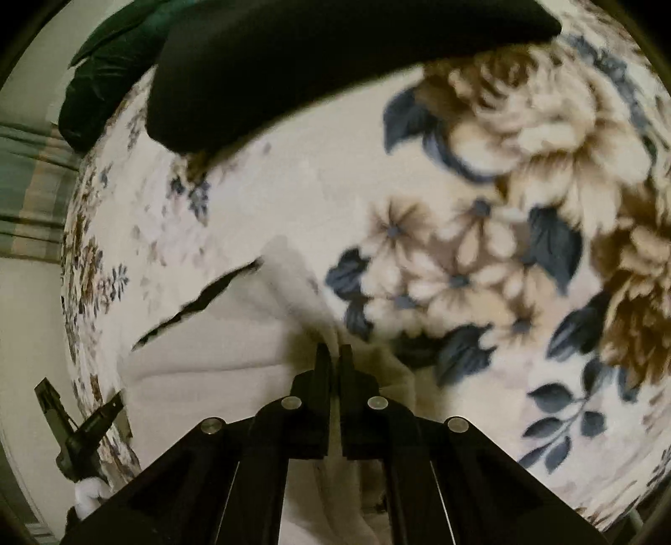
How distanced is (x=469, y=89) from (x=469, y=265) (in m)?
0.12

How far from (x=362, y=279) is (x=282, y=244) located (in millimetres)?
62

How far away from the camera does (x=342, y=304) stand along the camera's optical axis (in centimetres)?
15.3

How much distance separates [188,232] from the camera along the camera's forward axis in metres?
0.22

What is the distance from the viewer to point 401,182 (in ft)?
0.46

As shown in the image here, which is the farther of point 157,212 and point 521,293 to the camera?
point 157,212

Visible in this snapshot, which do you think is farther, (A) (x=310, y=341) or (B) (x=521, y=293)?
(A) (x=310, y=341)

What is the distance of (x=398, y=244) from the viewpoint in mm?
141

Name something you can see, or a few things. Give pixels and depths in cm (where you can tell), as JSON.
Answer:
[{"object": "long black cushion", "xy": [336, 59]}, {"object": "small pale grey garment", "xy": [218, 356], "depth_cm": 17.5}, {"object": "big bed blanket", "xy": [294, 201], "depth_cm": 16.9}]

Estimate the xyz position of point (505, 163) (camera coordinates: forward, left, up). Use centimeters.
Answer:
(11.2, -9.9, 7.1)

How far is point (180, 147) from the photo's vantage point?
0.17 meters

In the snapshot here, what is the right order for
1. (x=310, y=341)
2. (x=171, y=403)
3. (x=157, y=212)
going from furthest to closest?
1. (x=157, y=212)
2. (x=171, y=403)
3. (x=310, y=341)

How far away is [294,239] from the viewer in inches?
6.60

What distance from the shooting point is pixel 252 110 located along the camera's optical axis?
16.1cm

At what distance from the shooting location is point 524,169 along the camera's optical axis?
107mm

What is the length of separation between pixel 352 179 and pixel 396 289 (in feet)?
0.24

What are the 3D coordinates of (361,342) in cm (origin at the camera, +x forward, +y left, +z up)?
(14.8, -1.6, -3.3)

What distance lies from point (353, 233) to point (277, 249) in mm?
55
